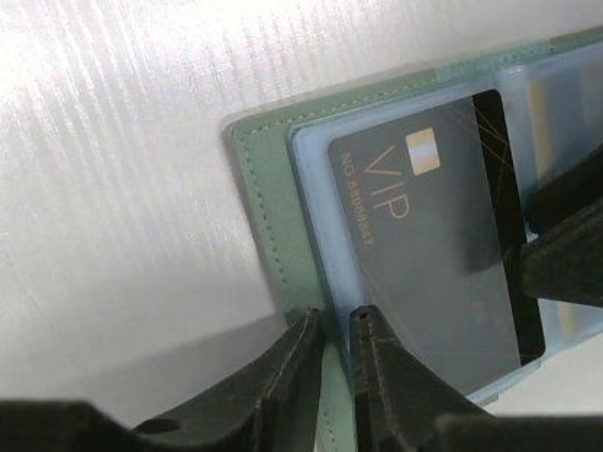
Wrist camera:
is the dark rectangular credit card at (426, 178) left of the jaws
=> No
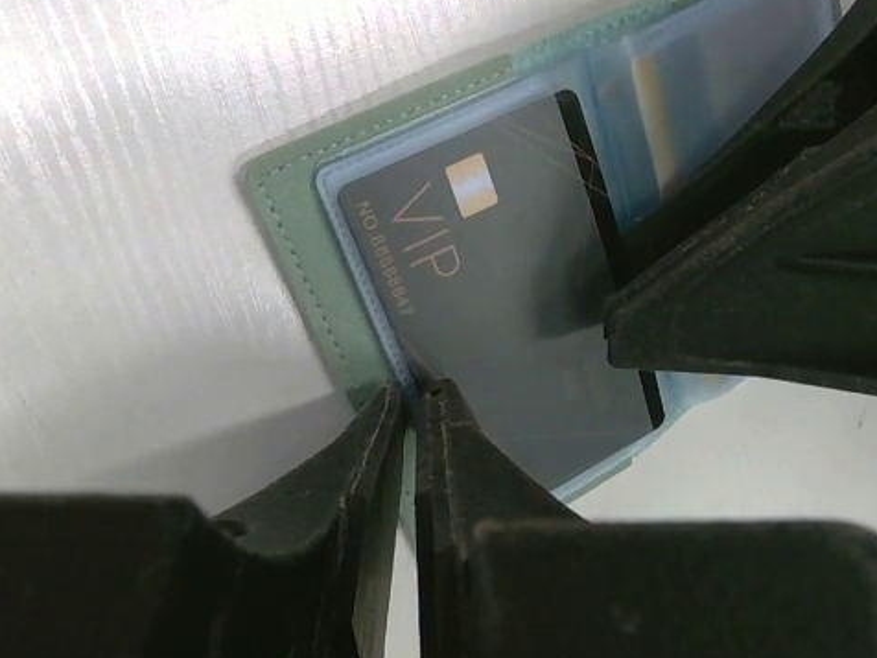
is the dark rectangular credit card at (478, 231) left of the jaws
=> No
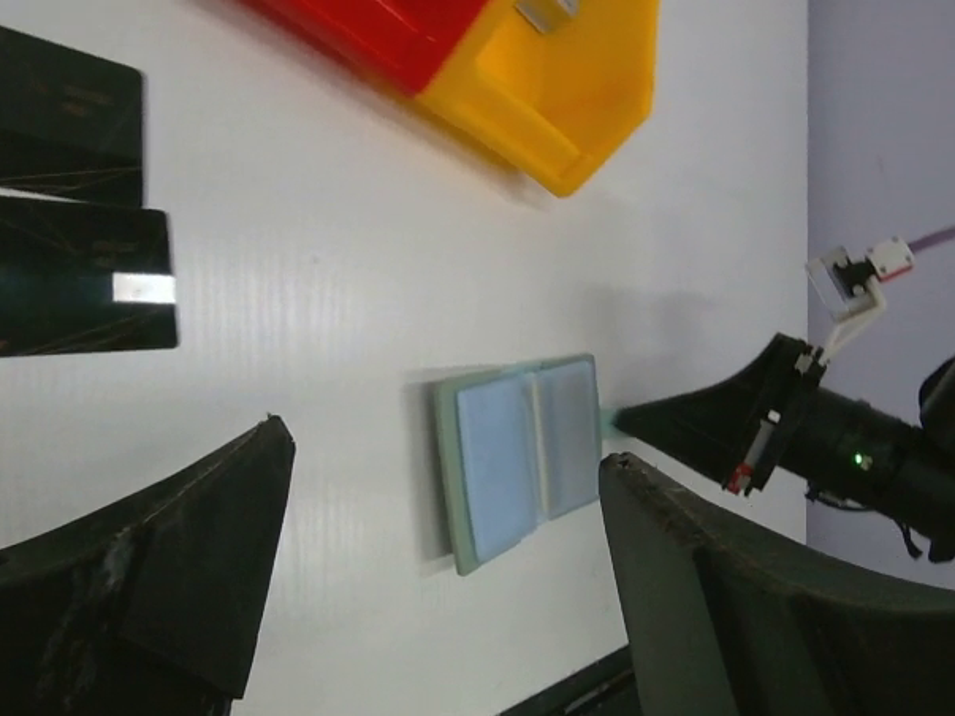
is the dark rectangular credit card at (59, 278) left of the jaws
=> Yes
